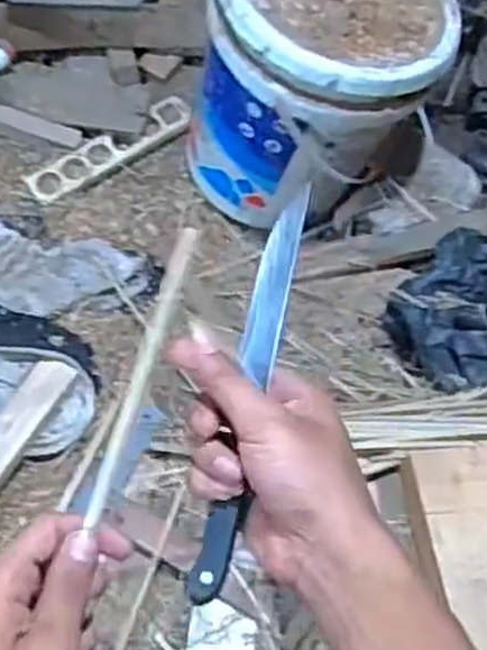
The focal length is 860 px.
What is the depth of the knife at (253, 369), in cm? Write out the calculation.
Edge pixels: (295, 196), (204, 604)
True span parallel to the image plane ≈ 21.8 cm
Span in pixels = √((295 - 204)² + (604 - 196)²) = 418 px
Distance = focal length · true span / span in pixels = 860 · 21.8 / 418 = 44.9 cm
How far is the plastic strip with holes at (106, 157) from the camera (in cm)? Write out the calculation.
Edge pixels: (32, 196), (189, 107)
True span parallel to the image plane ≈ 27.7 cm
Span in pixels = √((189 - 32)² + (196 - 107)²) = 180 px
Distance = focal length · true span / span in pixels = 860 · 27.7 / 180 = 132.3 cm
